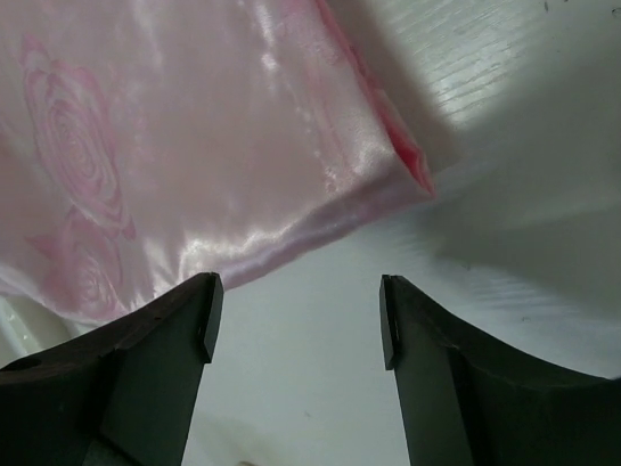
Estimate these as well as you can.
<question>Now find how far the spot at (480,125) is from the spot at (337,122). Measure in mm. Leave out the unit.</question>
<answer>45</answer>
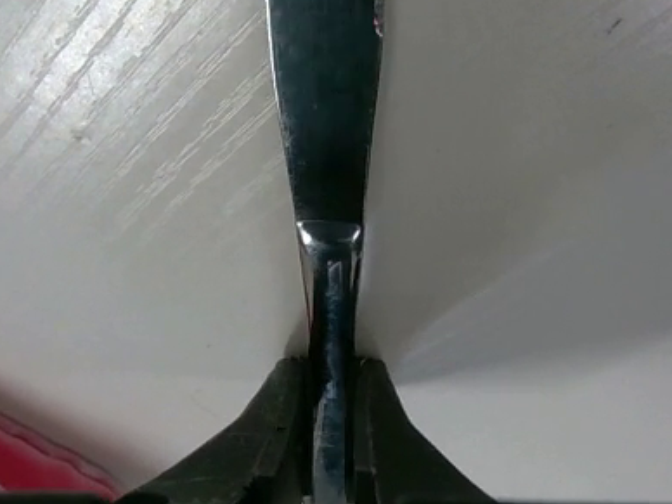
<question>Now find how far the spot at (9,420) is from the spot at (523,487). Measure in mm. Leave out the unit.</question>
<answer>131</answer>
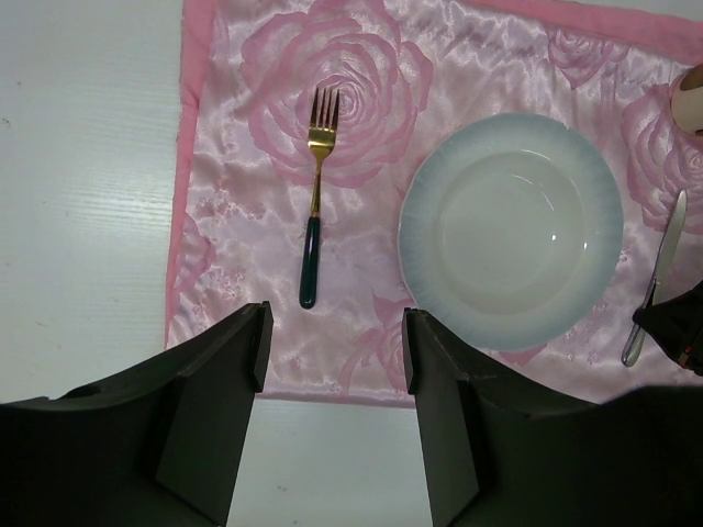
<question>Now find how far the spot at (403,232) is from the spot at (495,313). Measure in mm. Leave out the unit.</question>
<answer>120</answer>
